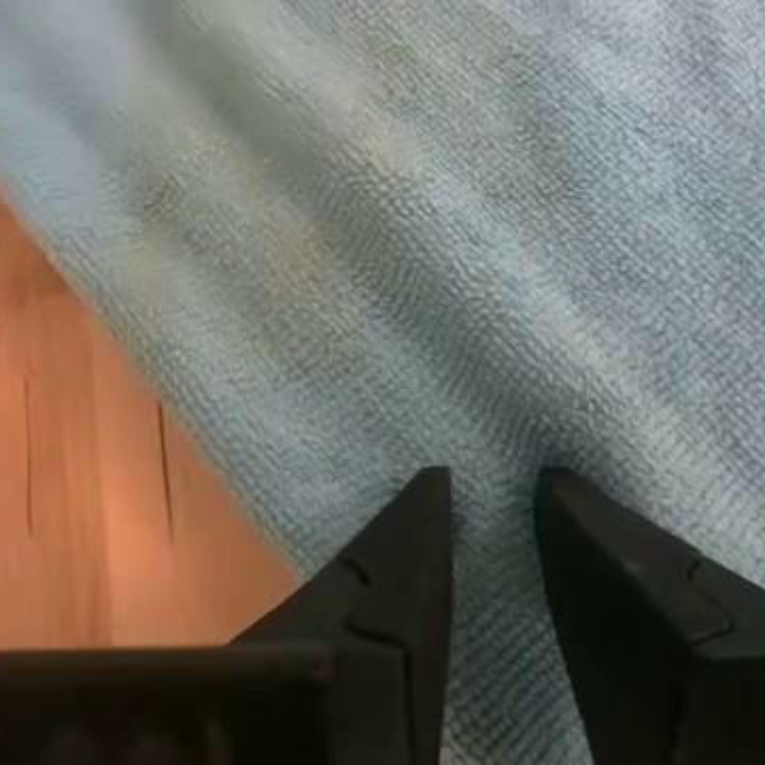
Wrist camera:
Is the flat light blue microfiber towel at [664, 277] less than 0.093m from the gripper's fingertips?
Yes.

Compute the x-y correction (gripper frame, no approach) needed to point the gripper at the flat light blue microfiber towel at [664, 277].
Right by 0.024m, up by 0.032m.

